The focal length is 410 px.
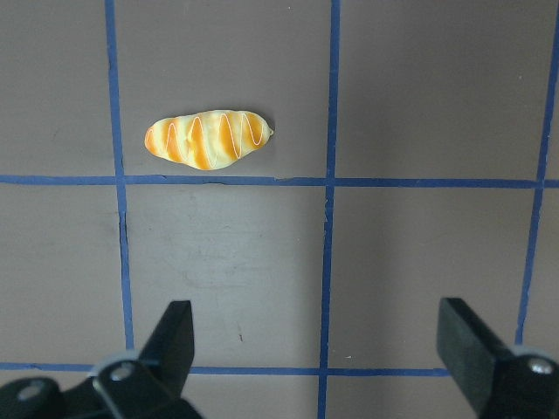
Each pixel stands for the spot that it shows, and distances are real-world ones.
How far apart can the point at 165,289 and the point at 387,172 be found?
11.72 inches

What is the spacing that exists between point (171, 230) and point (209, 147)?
0.118 m

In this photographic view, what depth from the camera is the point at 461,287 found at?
1.618 ft

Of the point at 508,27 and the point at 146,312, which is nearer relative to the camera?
the point at 508,27

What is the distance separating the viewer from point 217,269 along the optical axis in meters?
0.490

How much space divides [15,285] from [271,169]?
342mm

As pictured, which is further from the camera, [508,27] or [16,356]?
[16,356]

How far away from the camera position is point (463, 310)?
130 millimetres

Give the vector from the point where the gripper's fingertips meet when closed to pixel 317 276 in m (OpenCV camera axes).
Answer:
(0.025, 0.043, 0.332)

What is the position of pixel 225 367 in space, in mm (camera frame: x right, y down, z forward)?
(-77, 200, 514)

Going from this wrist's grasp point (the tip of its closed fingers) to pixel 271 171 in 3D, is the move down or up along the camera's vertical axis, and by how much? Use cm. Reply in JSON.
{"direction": "up", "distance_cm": 8.1}

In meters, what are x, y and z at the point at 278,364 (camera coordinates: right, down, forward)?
(-0.011, 0.197, 0.514)

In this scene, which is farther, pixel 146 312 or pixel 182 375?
pixel 146 312

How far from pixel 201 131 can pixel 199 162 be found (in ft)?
0.109

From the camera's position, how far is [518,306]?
0.497 metres

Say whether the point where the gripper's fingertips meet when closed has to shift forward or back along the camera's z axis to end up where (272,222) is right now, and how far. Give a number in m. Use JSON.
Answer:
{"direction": "forward", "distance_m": 0.319}

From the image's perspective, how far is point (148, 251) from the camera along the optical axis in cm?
48.6

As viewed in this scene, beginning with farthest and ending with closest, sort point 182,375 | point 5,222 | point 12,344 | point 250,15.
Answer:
point 12,344
point 5,222
point 250,15
point 182,375

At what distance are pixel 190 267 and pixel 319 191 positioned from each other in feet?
0.583

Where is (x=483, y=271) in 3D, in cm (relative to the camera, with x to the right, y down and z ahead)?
(23.6, 7.6, 48.9)

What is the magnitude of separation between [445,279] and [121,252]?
38.8 cm

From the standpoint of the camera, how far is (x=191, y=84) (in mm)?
449

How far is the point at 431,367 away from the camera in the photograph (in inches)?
20.23

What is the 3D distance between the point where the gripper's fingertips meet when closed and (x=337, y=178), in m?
0.321

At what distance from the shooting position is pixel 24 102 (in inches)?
17.82

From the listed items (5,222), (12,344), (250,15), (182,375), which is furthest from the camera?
(12,344)

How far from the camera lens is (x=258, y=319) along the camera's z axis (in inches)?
19.76
